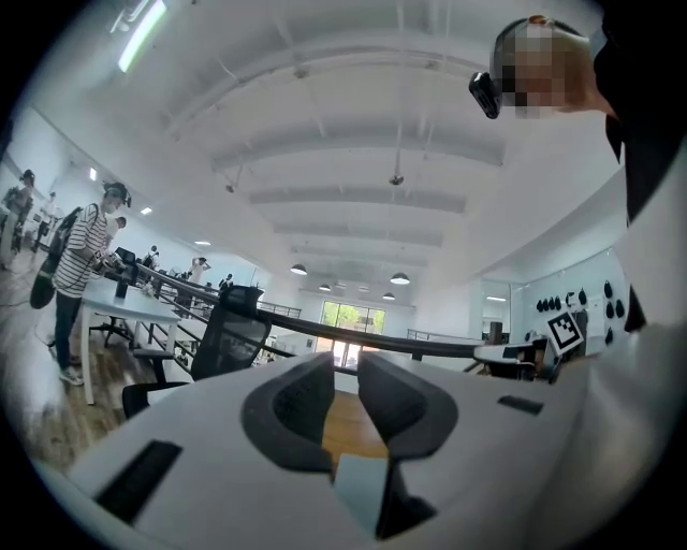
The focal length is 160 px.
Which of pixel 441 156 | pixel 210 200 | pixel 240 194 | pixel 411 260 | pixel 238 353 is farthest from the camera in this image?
pixel 411 260

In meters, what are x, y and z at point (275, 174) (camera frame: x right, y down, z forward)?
(-1.493, -2.180, 3.106)

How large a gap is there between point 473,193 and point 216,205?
576.4 cm

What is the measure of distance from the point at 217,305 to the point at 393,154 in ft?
9.657

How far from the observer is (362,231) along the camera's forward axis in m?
4.717

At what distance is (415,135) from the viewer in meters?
1.874

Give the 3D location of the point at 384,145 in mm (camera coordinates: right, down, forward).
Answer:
(621, -1900, 2005)

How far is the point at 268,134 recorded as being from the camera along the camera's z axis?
209.0 cm

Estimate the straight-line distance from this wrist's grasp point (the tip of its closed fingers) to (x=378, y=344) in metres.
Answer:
0.820

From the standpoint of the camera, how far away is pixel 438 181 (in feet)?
8.501

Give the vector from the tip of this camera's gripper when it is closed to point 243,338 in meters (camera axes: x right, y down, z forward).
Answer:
(-0.536, 0.296, 0.635)

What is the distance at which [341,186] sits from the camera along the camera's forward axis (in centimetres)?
330.7

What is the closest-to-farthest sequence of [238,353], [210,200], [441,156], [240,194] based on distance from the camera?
1. [238,353]
2. [441,156]
3. [210,200]
4. [240,194]

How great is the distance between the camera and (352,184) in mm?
3195

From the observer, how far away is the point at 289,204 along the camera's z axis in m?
3.983

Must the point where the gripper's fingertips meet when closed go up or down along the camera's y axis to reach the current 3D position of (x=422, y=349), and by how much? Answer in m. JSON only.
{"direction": "down", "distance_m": 0.362}

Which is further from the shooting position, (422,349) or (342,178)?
(342,178)

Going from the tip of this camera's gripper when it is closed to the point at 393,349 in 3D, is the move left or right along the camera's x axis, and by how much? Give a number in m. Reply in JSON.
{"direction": "right", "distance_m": 0.268}

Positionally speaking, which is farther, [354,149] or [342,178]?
[342,178]

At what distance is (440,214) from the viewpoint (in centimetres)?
333.9

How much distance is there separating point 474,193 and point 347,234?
134.66 inches

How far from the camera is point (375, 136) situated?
6.598 feet

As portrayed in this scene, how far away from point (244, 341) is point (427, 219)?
4251mm

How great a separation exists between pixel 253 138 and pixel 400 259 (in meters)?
5.253

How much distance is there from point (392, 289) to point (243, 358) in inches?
236.06

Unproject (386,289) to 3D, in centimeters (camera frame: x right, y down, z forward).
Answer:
(171.2, 63.9, 616.4)
